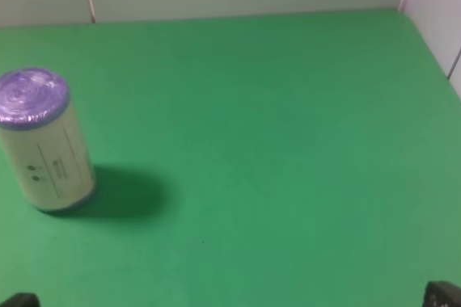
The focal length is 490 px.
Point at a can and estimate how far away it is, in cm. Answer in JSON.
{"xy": [40, 142], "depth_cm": 37.2}
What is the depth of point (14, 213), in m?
0.446
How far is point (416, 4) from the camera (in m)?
0.637
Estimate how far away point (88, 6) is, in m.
0.615
